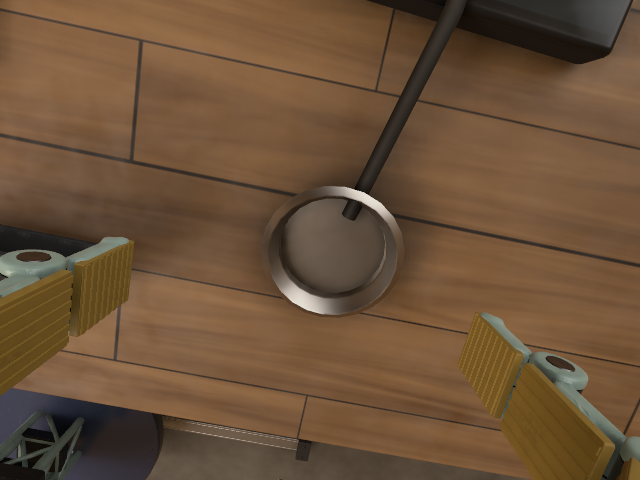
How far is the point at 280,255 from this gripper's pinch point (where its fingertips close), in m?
0.116

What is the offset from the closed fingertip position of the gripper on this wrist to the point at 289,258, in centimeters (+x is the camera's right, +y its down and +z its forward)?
(-1.6, -1.8, 11.9)

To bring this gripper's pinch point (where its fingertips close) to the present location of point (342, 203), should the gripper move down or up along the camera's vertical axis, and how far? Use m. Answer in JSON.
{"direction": "up", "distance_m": 0.062}

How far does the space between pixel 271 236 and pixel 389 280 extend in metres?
0.099

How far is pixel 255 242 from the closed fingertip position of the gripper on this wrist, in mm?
134

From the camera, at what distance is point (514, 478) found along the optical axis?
131.5 centimetres

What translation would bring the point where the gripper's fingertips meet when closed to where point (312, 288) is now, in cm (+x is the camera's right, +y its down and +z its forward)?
(0.3, 0.7, 12.8)

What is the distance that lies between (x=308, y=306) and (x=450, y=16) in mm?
226

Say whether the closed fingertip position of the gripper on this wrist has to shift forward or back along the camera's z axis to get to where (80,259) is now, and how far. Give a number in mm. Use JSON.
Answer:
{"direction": "back", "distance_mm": 46}

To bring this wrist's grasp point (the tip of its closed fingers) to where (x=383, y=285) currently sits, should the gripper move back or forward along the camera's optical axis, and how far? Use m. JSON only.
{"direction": "forward", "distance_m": 0.107}

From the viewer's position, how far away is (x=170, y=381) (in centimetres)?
35.8

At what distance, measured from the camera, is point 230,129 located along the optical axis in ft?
0.991

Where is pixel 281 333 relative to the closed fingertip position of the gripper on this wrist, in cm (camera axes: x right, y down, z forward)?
(-2.5, 4.9, 14.2)

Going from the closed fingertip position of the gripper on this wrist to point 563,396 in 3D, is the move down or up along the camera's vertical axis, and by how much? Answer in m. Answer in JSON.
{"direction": "down", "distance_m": 0.021}

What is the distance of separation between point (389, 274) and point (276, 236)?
94 millimetres

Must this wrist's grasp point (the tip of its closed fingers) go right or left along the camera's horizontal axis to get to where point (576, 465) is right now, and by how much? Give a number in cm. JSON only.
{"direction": "right", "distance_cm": 8.9}

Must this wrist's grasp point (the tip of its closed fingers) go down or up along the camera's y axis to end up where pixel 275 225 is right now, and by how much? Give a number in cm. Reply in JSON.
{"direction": "up", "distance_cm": 4.4}

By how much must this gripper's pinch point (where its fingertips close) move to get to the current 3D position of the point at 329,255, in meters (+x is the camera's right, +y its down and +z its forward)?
(0.017, -0.021, 0.116)

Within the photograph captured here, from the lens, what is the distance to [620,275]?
329 mm

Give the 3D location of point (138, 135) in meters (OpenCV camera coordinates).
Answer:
(-0.142, -0.082, 0.304)
